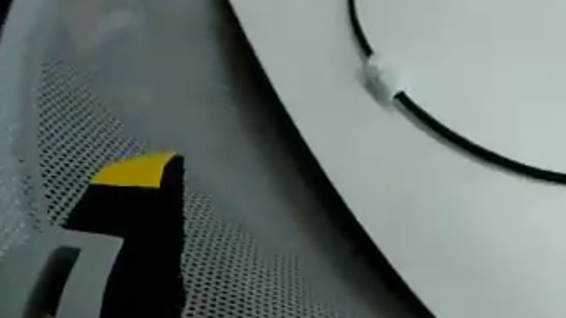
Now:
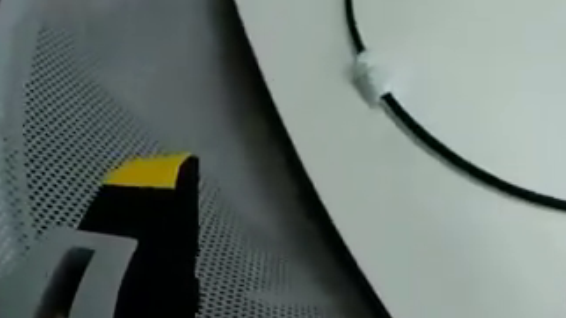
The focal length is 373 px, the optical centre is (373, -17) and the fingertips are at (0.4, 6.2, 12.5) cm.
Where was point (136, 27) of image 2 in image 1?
[139, 52]
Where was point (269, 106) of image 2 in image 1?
[281, 115]
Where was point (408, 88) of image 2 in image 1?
[415, 86]
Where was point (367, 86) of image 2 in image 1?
[379, 87]
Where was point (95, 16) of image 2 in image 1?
[98, 42]
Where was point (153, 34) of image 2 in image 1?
[157, 52]
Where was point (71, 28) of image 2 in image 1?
[76, 52]
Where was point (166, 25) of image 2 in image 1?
[169, 43]
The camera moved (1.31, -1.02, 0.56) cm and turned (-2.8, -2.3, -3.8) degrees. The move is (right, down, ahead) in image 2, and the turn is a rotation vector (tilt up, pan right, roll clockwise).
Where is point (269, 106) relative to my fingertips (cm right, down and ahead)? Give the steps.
Match in image 1: (281, 115)
Lens distortion: small
Corrected for the turn = (281, 115) rotated by (2.8, 2.3, 3.8) degrees = (290, 88)
Parallax in x = 290 − 269 = 21 px
Pixels from centre = 290 − 373 = -83 px
Depth = (focal length × move right − pixels from centre × move ahead) ÷ parallax = (373 × 1.31 − (-83) × 0.56) ÷ 21 = (488.63 − (-46.48)) ÷ 21 = 535.11 ÷ 21 = 25.5 cm
Right of the camera ≈ -7.6 cm
Down from the camera ≈ 9.0 cm
From the fingertips = (right, down, depth) − fingertips = (-7.6, 9.0, 25.5) − (0.4, 6.2, 12.5) = (-8.0, 2.8, 13.0) cm
Is that point where the fingertips would close? no
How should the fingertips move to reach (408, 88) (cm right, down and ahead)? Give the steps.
Match in image 1: (415, 86)
Lens distortion: small
Corrected for the turn = (415, 86) rotated by (2.8, 2.3, 3.8) degrees = (423, 70)
Parallax in y = 70 − 88 = -18 px
Pixels from centre = 70 − (-17) = 87 px
Depth = (focal length × move down − pixels from centre × move ahead) ÷ parallax = (373 × (-1.02) − 87 × 0.56) ÷ (-18) = (-380.46 − 48.72) ÷ (-18) = -429.18 ÷ (-18) = 23.8 cm
Right of the camera ≈ 2.3 cm
Down from the camera ≈ 6.9 cm
From the fingertips = (right, down, depth) − fingertips = (2.3, 6.9, 23.8) − (0.4, 6.2, 12.5) = (1.9, 0.7, 11.3) cm
Is that point where the fingertips would close? no
